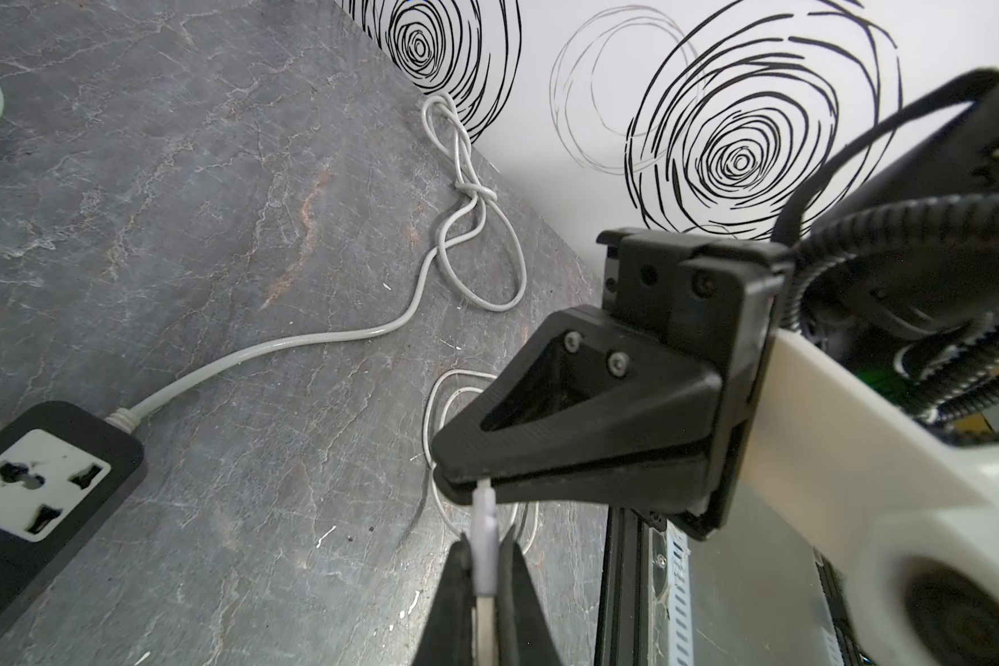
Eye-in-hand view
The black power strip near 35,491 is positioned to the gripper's left.
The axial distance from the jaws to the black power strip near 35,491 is 55 mm.
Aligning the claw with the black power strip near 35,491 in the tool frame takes 190 mm to the left and 37 mm down.
